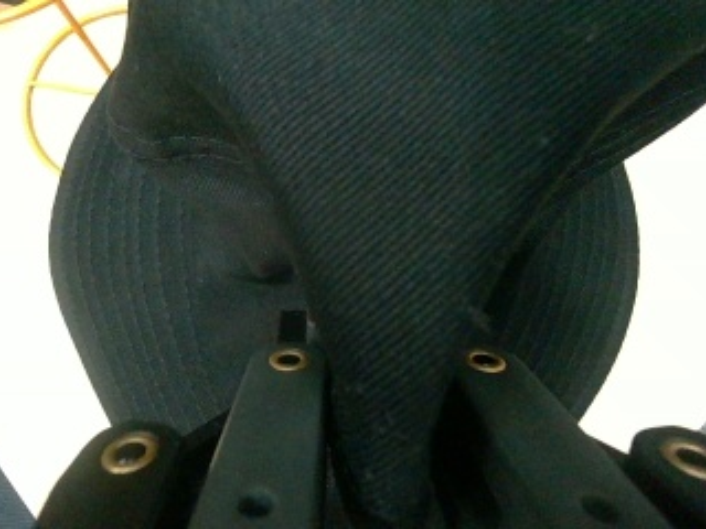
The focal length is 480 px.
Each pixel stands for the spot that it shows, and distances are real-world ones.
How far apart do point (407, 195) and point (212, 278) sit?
10.7cm

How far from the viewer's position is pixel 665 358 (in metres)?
0.360

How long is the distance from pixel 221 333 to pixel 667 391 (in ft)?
1.112

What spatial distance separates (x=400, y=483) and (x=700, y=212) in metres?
0.405

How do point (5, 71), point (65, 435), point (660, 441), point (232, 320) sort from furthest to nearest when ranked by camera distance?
point (5, 71) > point (65, 435) > point (232, 320) > point (660, 441)

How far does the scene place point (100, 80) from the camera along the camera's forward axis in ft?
1.192

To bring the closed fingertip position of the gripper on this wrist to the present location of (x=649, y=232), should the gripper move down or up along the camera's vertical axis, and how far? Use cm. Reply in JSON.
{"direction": "up", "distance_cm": 3.0}

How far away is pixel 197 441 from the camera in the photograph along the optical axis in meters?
0.067

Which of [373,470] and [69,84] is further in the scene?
[69,84]

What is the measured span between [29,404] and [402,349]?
352 millimetres

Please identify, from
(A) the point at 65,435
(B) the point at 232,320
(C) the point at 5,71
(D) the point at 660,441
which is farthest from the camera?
(C) the point at 5,71

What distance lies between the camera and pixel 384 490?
2.83 inches

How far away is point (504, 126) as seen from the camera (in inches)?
2.55

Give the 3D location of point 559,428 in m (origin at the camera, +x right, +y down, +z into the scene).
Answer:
(0.027, 0.022, 0.065)

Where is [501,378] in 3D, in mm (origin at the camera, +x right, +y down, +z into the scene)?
(23, 18, 77)

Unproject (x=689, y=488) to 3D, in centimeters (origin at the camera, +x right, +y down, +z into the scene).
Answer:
(3.8, 2.5, 5.7)

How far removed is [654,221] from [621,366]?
11.2 centimetres

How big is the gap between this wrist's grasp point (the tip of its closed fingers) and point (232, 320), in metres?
0.057

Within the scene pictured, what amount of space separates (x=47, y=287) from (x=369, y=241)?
0.351m

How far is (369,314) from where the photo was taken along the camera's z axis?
67 millimetres

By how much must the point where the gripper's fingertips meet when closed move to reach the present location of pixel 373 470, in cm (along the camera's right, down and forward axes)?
(0.4, 2.4, -4.1)

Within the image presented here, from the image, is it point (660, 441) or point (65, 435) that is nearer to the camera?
point (660, 441)

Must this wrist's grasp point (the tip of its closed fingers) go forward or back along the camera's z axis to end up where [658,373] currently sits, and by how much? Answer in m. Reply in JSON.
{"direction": "forward", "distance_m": 0.245}

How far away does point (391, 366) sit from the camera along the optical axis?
6.8 cm

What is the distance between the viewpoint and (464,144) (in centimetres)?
6.5

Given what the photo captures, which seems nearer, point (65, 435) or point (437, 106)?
point (437, 106)

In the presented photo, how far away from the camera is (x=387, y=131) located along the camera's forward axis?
6.6cm
